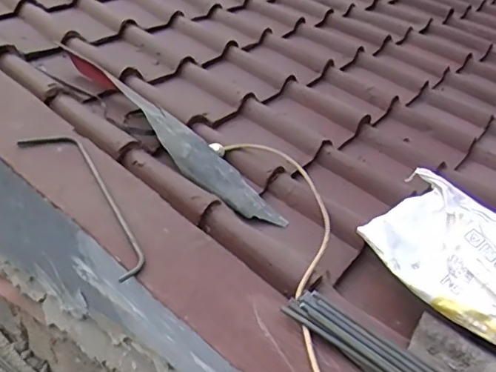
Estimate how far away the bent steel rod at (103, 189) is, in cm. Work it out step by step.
Opposite edges: (40, 137), (140, 272)
Physical span ≈ 27.1 cm
Span in the image = √((140 − 40)² + (272 − 137)²) = 168 px
Focal length ≈ 520 px
Distance = focal length × physical span / span in the image = 520 × 27.1 / 168 = 83.9 cm
